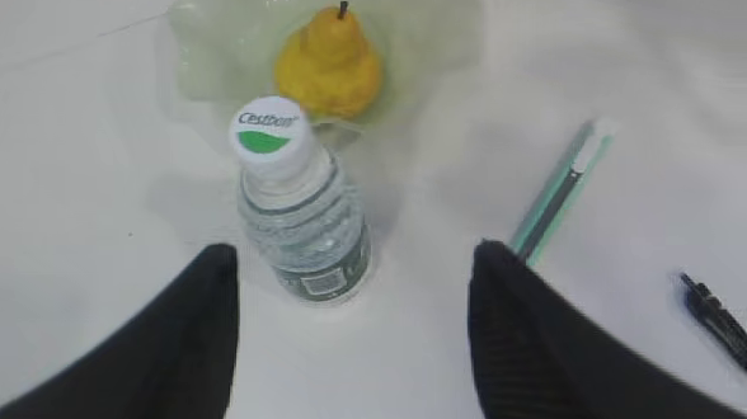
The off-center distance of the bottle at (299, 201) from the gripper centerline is 2 centimeters to the left.
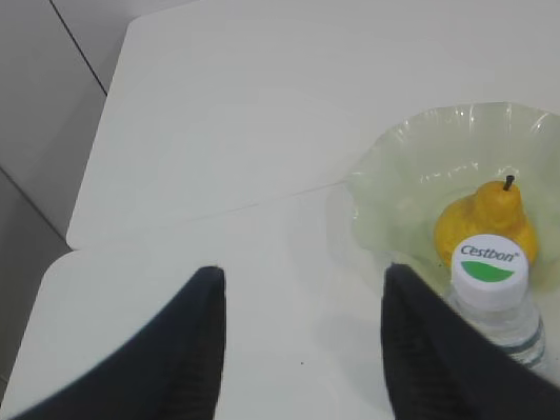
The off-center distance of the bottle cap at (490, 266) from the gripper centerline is 8 centimeters to the right.
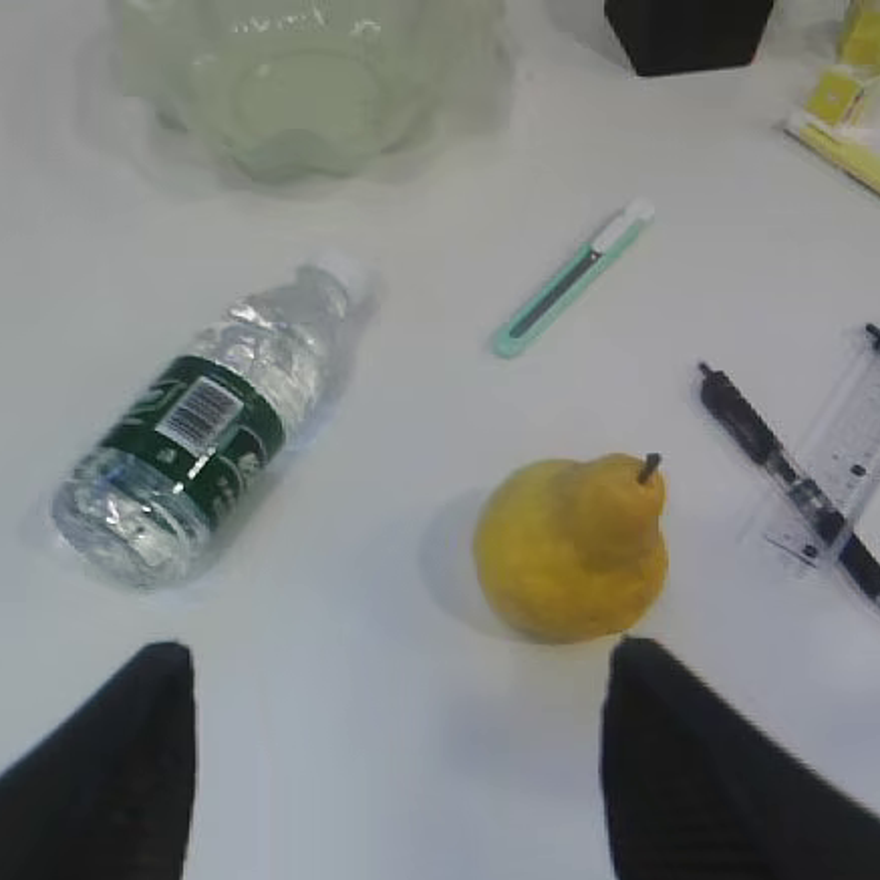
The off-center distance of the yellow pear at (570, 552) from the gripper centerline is 6 centimeters to the right.
